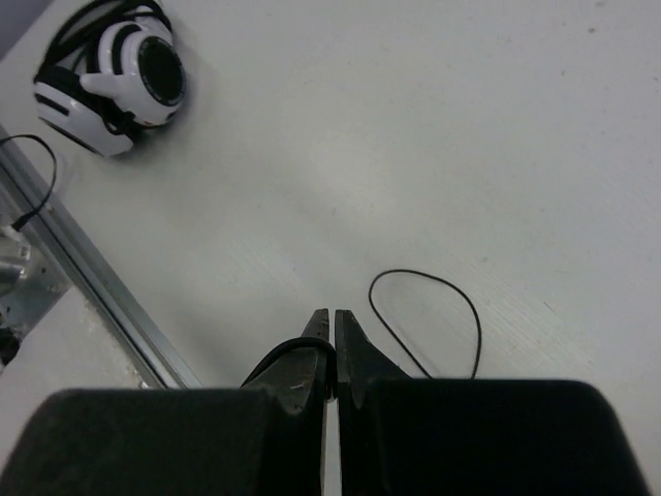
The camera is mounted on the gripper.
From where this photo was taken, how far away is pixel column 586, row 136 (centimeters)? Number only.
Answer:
34.8
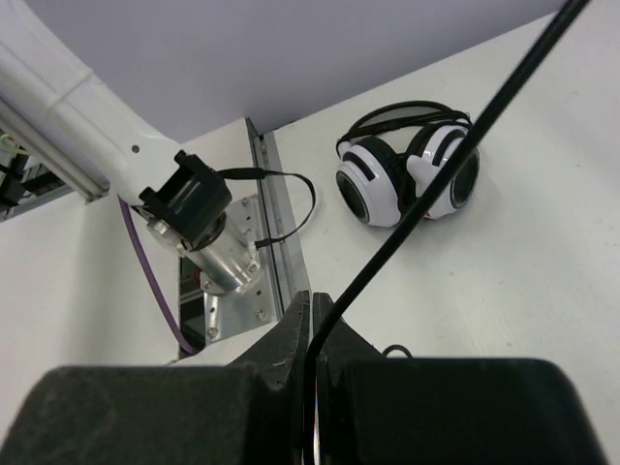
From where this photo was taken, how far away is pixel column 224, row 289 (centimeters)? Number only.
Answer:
44.8
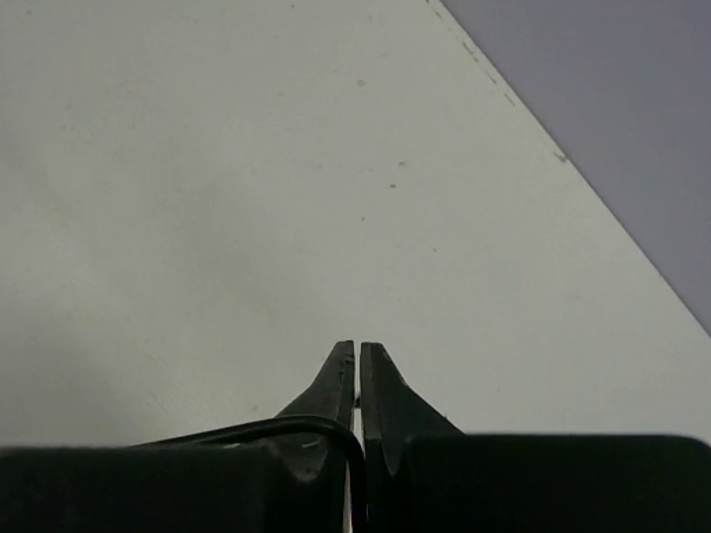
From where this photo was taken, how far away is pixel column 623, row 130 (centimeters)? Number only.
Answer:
53.5
